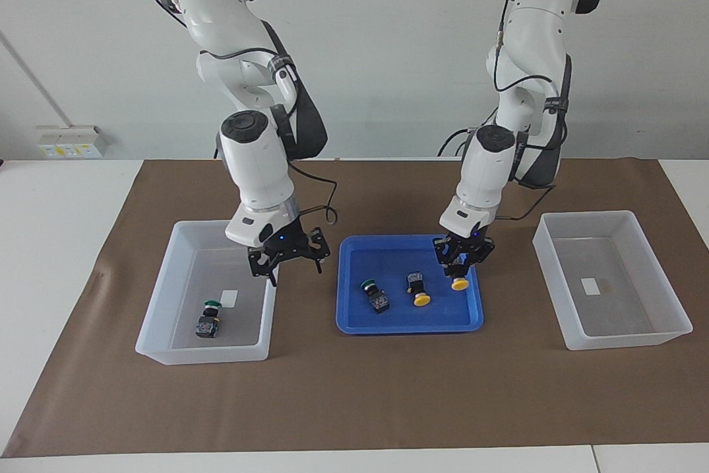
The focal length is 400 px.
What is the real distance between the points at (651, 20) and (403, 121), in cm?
105.3
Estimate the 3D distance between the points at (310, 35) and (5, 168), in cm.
106.7
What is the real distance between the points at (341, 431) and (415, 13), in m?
1.419
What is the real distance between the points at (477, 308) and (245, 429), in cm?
54.9
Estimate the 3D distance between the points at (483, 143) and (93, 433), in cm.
91.4
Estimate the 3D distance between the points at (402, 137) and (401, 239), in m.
1.075
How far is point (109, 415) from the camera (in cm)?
80.4
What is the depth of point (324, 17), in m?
1.505
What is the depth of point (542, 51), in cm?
74.8
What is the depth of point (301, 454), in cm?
77.3
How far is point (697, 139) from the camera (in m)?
2.077
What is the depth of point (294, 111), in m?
0.678
